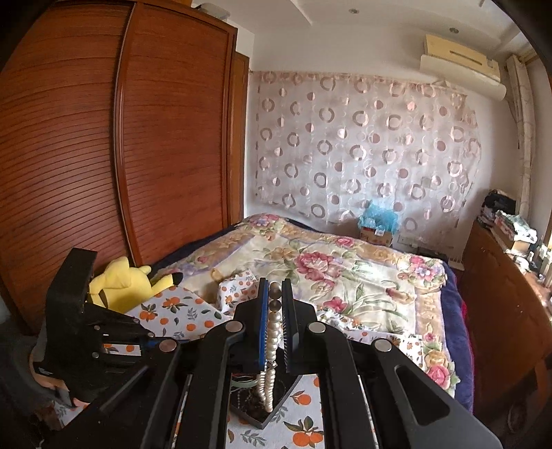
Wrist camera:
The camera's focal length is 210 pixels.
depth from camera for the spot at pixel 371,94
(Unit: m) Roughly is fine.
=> 1.45 metres
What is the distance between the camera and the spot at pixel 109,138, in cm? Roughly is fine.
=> 62 centimetres
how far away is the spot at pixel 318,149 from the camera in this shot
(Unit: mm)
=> 1891 millimetres
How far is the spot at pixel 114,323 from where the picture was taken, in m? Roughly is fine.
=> 0.16 metres
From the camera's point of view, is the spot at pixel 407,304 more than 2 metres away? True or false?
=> False
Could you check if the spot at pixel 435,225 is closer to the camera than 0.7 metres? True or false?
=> False
